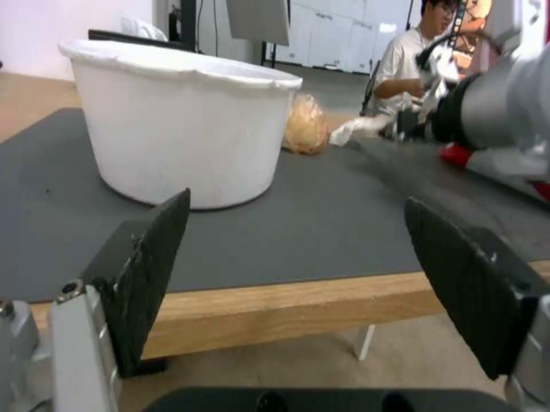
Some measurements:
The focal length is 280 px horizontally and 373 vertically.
<question>How long would a straight line from the spot at [190, 165] to the spot at [38, 234] be? I need it in cm.</question>
<answer>~12 cm</answer>
<question>What depth would a depth sensor at the camera report for the spot at [420, 238]? I need it in cm.</question>
<answer>~12 cm</answer>
<question>ok so the spot at [41, 267] and the spot at [190, 165], which one is further away from the camera in this shot</question>
<answer>the spot at [190, 165]</answer>
